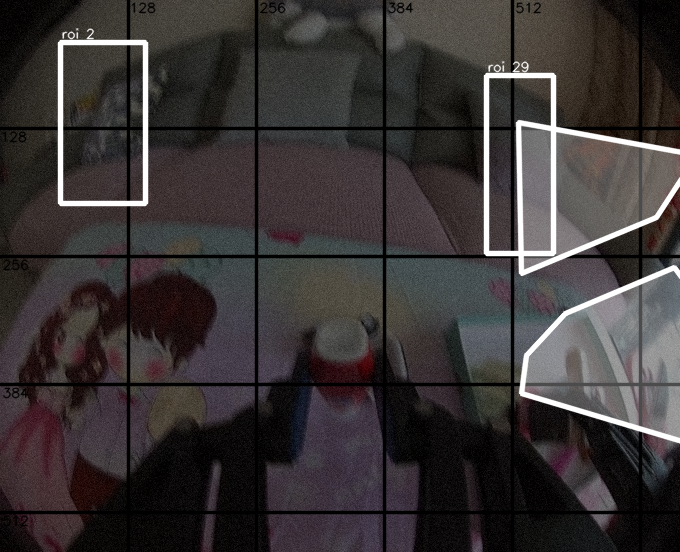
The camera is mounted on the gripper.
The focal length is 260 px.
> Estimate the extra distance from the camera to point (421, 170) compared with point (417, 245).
Around 36 centimeters deeper.
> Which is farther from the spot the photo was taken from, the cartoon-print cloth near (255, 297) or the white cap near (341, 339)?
The cartoon-print cloth is further.
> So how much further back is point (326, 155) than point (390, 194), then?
I'd say 10 centimeters.
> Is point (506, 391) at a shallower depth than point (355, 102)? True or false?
True
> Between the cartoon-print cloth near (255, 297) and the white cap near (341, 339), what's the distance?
Best guess: 19 centimeters.
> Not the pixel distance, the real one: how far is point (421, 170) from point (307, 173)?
Just about 47 centimeters.
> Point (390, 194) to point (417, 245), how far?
About 16 centimeters, straight-line.
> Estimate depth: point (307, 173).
Close to 52 centimeters.
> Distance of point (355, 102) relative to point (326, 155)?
Approximately 31 centimeters.
